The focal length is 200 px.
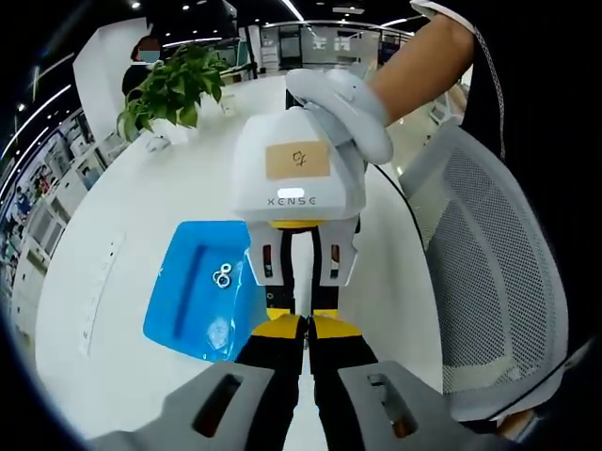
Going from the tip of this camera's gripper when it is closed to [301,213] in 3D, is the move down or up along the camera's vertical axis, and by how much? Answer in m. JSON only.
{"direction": "up", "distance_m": 0.064}

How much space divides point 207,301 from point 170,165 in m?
0.437

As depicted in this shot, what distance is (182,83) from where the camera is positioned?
0.331m

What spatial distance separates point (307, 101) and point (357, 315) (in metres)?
0.216

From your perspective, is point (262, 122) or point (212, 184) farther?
point (212, 184)

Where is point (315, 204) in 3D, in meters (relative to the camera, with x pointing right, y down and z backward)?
(0.004, -0.009, -0.078)

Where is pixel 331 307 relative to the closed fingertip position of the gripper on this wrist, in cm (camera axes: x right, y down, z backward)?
(1.8, 0.8, -3.7)

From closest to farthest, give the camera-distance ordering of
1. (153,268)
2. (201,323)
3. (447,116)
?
(201,323), (153,268), (447,116)

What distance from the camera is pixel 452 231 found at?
0.257 m

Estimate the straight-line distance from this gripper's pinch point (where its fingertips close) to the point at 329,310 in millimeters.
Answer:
42

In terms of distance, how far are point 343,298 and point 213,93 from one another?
2.095ft

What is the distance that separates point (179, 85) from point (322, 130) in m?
0.521

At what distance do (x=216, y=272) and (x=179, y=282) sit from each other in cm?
5.7

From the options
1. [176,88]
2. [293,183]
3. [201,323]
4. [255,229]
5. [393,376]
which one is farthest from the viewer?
[176,88]

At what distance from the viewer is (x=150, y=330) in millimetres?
150

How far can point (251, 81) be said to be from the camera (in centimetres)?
124.5

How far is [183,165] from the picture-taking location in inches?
17.42

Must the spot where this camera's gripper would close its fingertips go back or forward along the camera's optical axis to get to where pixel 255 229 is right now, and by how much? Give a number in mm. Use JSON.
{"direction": "forward", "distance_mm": 32}

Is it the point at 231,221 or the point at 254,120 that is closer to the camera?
the point at 254,120

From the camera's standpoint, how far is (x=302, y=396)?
0.152 meters

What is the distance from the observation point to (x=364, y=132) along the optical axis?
77 millimetres

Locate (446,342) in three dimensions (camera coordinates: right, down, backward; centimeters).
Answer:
(19.9, 16.4, -19.1)

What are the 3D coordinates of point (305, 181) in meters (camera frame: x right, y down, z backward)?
(0.000, -0.017, -0.077)

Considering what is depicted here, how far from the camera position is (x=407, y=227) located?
285mm

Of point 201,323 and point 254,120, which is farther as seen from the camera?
point 201,323

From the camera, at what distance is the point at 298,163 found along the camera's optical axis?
7.7 centimetres

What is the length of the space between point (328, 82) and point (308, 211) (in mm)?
59
